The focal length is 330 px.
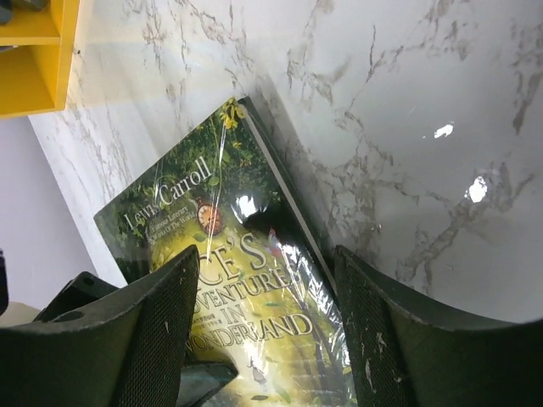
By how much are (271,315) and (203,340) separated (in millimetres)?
65

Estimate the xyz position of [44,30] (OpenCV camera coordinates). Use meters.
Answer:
(-0.217, -0.167, 0.317)

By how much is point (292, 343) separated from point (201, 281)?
61 millimetres

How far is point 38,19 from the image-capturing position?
313 millimetres

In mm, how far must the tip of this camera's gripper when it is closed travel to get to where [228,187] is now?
35

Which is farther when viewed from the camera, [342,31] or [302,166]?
[302,166]

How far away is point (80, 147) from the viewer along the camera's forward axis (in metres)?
0.470

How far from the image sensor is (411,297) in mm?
88

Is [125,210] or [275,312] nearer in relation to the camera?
[275,312]

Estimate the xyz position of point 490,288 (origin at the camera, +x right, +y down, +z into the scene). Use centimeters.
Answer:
(7.1, 2.7, 10.5)

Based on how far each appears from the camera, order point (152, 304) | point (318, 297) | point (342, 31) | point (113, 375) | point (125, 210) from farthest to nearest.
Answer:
point (125, 210) > point (318, 297) > point (342, 31) > point (152, 304) > point (113, 375)

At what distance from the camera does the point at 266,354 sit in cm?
17.3

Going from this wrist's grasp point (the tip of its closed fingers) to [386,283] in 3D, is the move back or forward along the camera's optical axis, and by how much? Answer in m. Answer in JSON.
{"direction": "back", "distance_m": 0.051}

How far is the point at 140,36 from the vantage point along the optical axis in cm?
22.5

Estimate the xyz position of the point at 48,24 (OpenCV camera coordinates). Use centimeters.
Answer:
(-21.4, -17.5, 31.8)

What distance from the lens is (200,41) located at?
0.577ft

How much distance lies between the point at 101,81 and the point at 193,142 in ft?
0.685

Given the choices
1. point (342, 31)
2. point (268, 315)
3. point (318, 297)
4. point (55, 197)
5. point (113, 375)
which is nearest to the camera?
point (113, 375)

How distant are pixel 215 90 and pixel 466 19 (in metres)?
0.125

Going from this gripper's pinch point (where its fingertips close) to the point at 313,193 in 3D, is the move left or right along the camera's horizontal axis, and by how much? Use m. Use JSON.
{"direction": "right", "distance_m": 0.022}

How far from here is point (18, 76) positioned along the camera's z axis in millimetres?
420

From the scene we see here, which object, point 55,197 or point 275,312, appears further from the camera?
point 55,197

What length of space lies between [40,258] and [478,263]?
90.2 centimetres

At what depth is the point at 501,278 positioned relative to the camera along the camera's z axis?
0.101m

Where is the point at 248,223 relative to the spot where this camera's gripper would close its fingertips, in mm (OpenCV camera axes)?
(-8, -12, 8)

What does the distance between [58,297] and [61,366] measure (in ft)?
0.713

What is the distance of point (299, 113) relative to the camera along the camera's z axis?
141 mm
